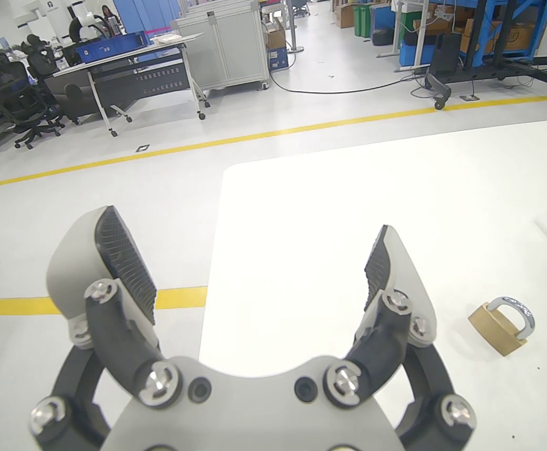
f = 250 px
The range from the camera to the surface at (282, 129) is 221 cm.
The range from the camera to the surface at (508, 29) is 185 cm.
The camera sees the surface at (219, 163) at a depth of 196 cm.
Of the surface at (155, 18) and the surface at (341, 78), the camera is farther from the surface at (155, 18).
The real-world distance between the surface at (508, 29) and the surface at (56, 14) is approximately 477 cm.
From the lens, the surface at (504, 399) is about 22 cm away.
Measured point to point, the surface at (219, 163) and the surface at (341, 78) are 197 cm apart.
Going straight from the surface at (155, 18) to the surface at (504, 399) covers 807 cm.
